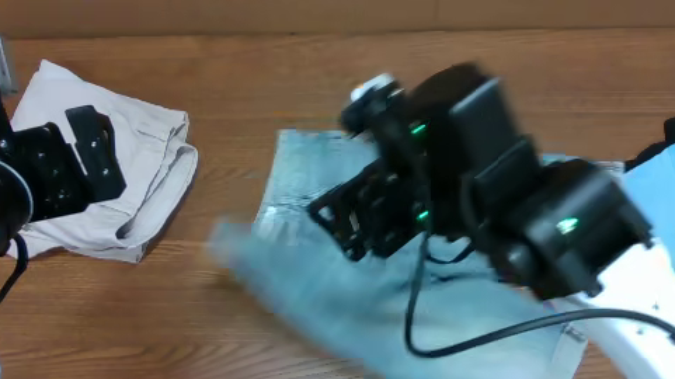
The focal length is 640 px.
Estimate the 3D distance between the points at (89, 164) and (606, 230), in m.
0.358
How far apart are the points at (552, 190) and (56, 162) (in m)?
0.332
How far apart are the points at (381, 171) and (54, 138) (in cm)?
24.3
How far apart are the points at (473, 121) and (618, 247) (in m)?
0.119
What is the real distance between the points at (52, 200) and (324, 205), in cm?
20.8
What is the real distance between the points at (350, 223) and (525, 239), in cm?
17.4
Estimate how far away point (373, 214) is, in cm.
51.9
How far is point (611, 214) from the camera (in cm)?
39.6
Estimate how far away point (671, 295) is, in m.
0.394
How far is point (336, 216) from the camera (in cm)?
52.8
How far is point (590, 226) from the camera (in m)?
0.393
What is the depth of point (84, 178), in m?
0.466
